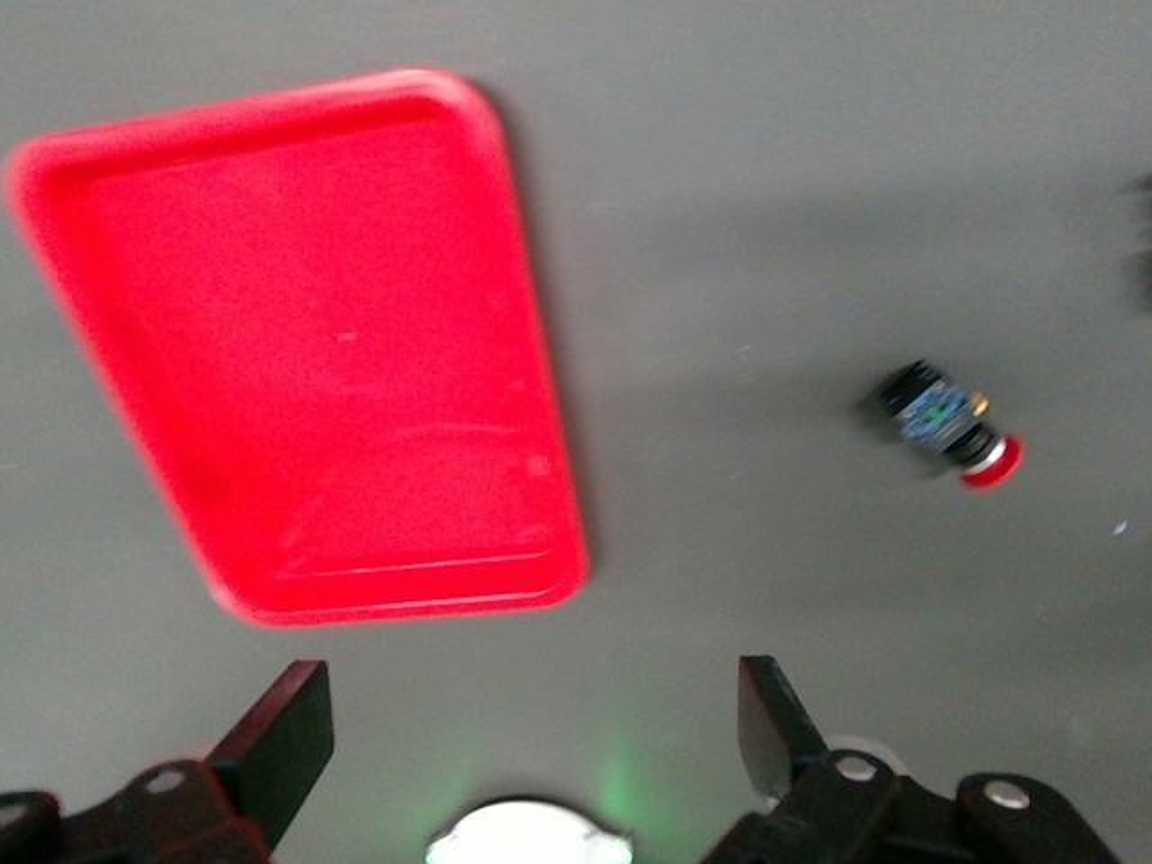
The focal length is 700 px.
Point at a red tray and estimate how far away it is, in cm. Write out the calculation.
Location: (290, 278)
Edge pixels: (244, 101), (345, 619)
Apparent size = √((345 - 244)² + (619 - 101)²) = 528 px
Real size ≈ 33.3 cm
Distance = focal length × real size / apparent size = 700 × 33.3 / 528 = 44.1 cm
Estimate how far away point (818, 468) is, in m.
0.443
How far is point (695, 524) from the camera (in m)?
0.469
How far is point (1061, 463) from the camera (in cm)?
42.9
